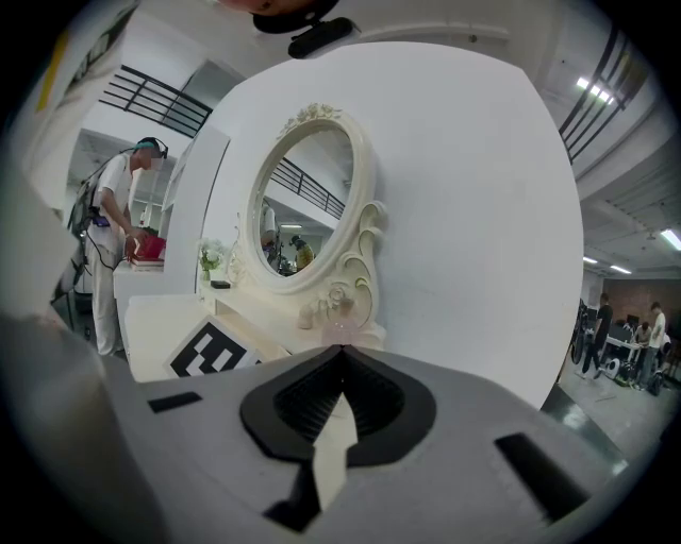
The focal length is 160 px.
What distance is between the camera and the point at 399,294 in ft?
1.27

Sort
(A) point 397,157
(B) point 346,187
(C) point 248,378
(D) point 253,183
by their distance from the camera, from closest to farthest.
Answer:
(C) point 248,378, (A) point 397,157, (B) point 346,187, (D) point 253,183

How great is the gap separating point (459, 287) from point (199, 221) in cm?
148.2

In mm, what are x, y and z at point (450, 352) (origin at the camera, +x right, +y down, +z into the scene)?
(264, 207, 322)

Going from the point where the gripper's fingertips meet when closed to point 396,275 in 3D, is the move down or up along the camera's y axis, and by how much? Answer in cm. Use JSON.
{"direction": "up", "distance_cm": 3.4}

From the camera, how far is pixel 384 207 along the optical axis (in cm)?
35.5

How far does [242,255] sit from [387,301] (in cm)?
56.9

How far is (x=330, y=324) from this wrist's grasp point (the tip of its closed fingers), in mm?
226

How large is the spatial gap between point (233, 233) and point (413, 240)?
2.605ft

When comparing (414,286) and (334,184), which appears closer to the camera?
(414,286)

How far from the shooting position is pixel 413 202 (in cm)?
36.0

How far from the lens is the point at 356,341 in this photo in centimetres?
31.9

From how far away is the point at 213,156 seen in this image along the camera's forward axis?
0.86 m

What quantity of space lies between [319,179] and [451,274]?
484 millimetres

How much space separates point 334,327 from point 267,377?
10.17 inches

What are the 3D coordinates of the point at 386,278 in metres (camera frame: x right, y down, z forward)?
(0.112, 0.028, 0.399)

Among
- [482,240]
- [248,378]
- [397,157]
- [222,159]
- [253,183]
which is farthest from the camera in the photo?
[222,159]

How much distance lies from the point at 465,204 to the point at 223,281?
0.86 meters

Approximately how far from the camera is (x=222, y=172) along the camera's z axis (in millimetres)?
877

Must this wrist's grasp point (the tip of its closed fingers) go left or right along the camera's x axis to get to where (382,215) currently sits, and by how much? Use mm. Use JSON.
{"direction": "right", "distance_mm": 99}

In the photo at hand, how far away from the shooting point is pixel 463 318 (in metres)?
0.32

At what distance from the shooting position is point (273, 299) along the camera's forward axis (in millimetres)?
490

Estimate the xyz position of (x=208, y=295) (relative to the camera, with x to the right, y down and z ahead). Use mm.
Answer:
(-511, 106, 493)

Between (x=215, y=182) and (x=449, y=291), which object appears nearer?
(x=449, y=291)

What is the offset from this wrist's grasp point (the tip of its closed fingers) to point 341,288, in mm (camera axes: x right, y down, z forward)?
(2, -5, 264)

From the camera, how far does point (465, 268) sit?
318 mm

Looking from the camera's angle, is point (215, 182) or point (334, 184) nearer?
point (334, 184)
